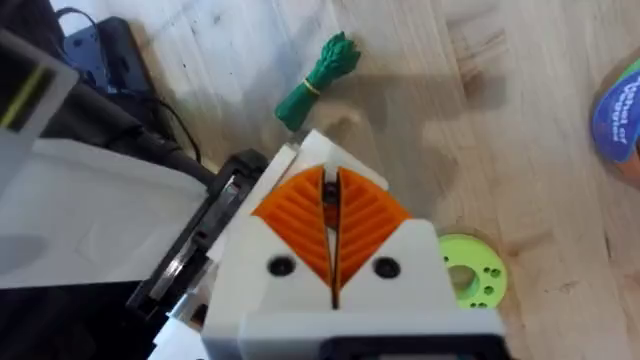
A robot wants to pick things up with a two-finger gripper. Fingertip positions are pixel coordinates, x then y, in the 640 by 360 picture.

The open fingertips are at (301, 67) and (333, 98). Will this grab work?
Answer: Yes

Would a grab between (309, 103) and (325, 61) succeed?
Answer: No

